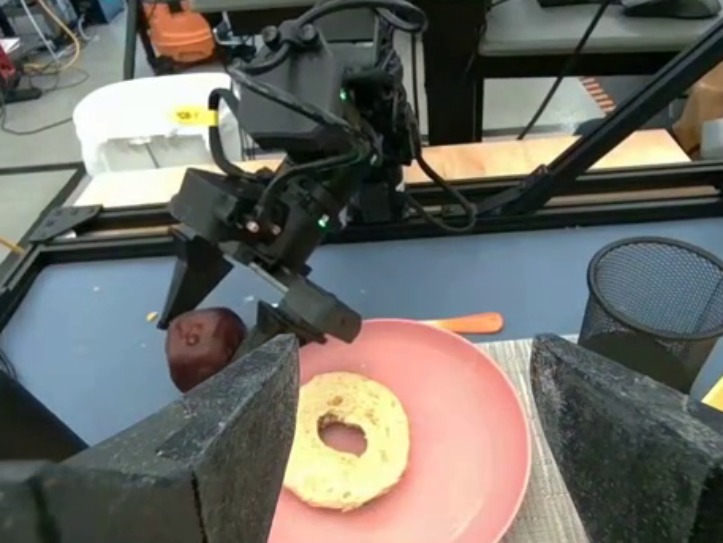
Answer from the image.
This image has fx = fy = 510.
the plate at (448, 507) up/down offset (gripper frame): 194 mm down
the plate horizontal side vs hand: Right
gripper advance to level with the orange-handled utensil: 299 mm
sideways alignment to the orange-handled utensil: 80 mm right
